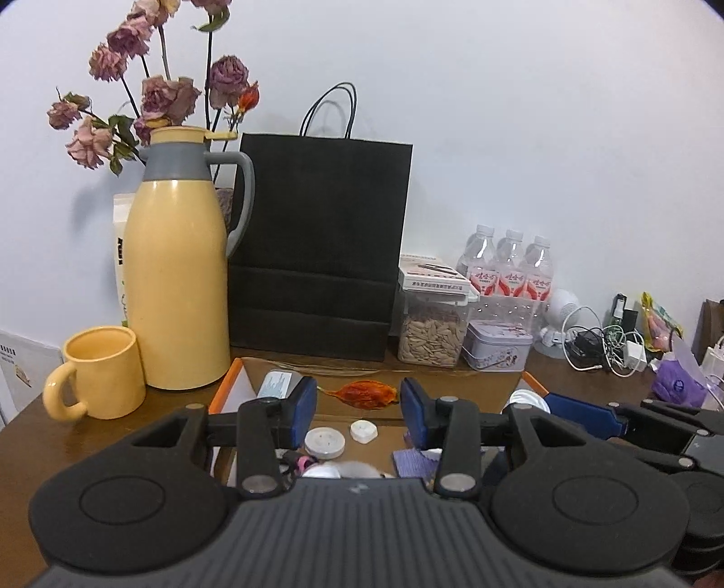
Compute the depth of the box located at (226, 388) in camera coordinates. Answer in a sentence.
The estimated depth of the box located at (226, 388) from the camera is 27.6 cm.
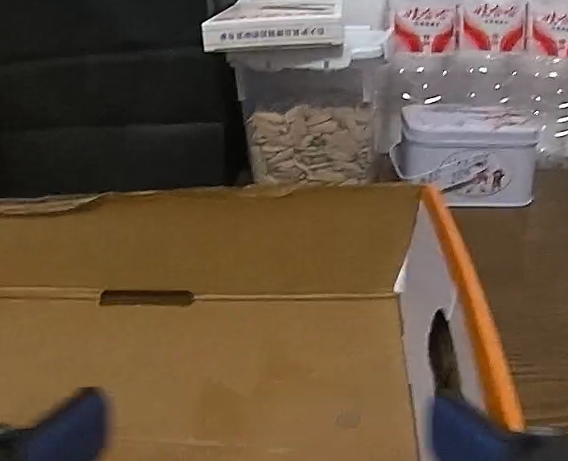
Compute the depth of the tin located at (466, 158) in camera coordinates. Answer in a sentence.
The estimated depth of the tin located at (466, 158) from the camera is 43.7 cm.
